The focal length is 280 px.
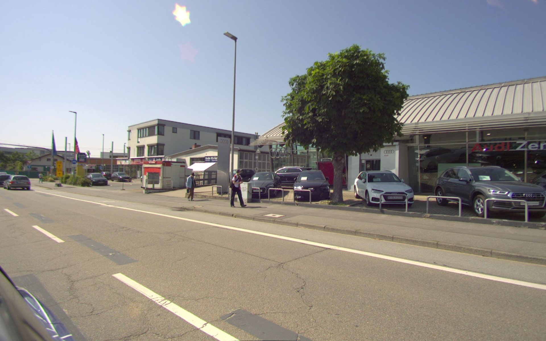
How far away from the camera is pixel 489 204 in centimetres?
855

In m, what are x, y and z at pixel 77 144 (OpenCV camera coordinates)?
(-34.67, -4.43, 51.44)

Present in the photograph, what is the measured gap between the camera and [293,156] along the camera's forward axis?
24.5 meters

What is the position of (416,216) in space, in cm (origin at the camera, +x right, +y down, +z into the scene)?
(504, 156, 968)

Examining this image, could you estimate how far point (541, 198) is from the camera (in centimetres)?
835

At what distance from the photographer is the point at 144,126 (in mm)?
54408

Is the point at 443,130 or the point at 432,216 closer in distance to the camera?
the point at 432,216

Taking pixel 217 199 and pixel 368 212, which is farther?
pixel 217 199

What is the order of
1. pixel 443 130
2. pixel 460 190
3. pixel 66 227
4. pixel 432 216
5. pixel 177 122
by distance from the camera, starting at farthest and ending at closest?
1. pixel 177 122
2. pixel 443 130
3. pixel 460 190
4. pixel 432 216
5. pixel 66 227

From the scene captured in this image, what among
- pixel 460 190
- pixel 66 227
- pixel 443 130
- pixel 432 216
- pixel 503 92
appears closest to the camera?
pixel 66 227

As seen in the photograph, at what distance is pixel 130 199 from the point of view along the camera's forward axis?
19.7 metres

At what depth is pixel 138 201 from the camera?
18202 millimetres

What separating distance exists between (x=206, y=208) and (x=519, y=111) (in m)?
16.0

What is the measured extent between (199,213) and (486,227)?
1002 centimetres

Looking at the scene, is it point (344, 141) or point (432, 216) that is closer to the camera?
point (432, 216)

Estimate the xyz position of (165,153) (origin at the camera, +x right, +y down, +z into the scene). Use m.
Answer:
(-18.77, -2.88, 51.82)

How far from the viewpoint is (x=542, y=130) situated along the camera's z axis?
32046mm

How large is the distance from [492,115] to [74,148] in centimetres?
5881

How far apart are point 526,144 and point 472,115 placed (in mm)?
2753

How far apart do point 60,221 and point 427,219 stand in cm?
1167

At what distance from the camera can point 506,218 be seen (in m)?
8.20

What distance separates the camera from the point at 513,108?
573 inches

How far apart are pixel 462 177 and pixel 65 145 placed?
63.2 meters
